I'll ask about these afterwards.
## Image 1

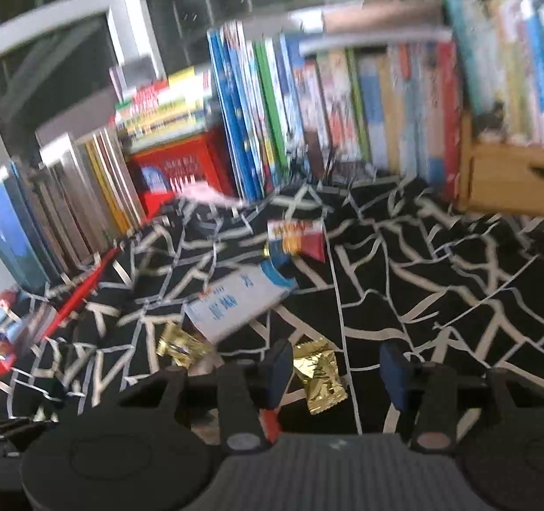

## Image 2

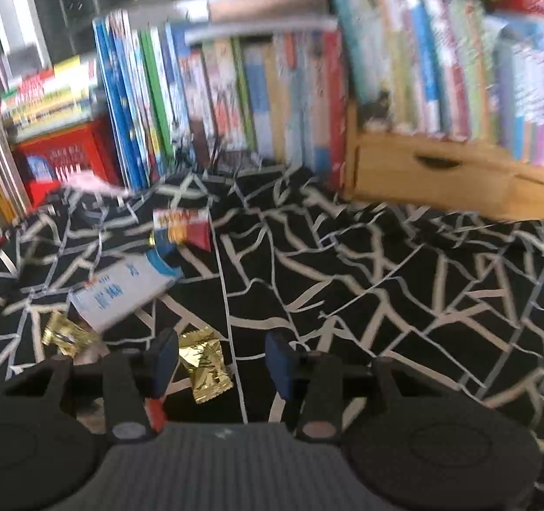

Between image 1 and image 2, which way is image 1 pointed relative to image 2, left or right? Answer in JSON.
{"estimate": "left"}
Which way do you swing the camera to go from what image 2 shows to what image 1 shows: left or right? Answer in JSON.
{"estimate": "left"}
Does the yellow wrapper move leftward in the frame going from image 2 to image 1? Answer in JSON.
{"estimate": "no"}
